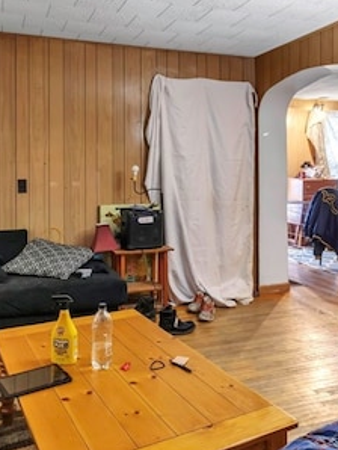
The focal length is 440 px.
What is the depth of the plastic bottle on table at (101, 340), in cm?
178.9
